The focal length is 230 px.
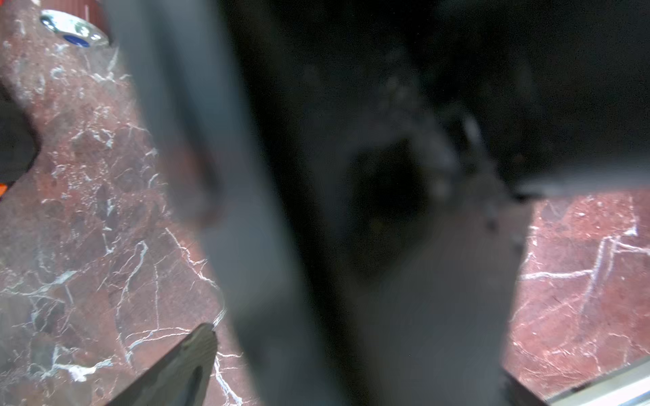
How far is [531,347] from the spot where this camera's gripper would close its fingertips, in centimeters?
20.7

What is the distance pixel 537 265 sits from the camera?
17.9cm

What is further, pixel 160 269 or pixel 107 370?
pixel 107 370

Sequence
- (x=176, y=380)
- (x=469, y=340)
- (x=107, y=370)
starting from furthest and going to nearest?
1. (x=107, y=370)
2. (x=469, y=340)
3. (x=176, y=380)

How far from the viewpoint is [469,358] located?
7.3cm

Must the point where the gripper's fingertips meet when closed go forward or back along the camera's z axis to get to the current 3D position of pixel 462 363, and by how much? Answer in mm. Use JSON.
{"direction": "back", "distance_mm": 19}

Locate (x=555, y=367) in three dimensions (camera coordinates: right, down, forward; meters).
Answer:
(0.193, 0.130, 0.189)

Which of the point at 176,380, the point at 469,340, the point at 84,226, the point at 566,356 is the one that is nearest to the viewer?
the point at 176,380

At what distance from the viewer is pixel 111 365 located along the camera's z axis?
0.262m

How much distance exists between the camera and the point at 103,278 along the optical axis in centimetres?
24.5

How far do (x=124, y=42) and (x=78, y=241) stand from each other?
7.77 inches

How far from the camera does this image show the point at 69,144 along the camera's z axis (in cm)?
22.7

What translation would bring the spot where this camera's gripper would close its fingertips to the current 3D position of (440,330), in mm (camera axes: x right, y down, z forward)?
(51, 2, 5)

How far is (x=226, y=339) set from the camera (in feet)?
0.764

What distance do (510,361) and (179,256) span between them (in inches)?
12.40

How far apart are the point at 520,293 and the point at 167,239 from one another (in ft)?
1.053

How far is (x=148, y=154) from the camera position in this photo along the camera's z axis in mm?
216

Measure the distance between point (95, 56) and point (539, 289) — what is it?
430mm

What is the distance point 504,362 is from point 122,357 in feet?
1.285

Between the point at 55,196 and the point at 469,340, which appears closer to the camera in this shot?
the point at 469,340

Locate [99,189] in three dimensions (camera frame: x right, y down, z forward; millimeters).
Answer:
(-228, -12, 230)

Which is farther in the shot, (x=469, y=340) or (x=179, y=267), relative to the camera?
(x=179, y=267)

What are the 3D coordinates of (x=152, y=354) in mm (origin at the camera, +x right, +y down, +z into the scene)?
(-190, 158, 250)

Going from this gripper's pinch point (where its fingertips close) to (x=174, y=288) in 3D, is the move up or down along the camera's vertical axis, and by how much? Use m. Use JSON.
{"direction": "down", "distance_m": 0.033}

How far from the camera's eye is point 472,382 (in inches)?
2.83

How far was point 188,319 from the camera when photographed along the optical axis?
0.237 m

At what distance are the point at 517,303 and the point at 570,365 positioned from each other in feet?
0.214
